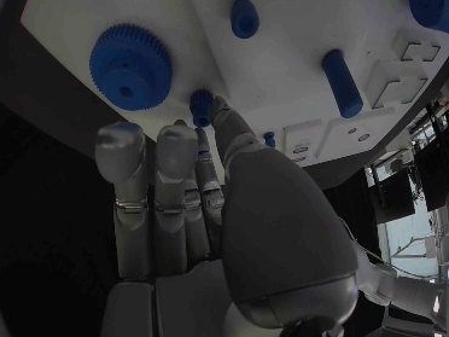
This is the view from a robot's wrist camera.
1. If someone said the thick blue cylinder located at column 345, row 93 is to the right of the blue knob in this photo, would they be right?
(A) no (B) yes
B
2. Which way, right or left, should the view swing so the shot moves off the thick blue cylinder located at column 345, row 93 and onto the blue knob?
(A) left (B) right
A
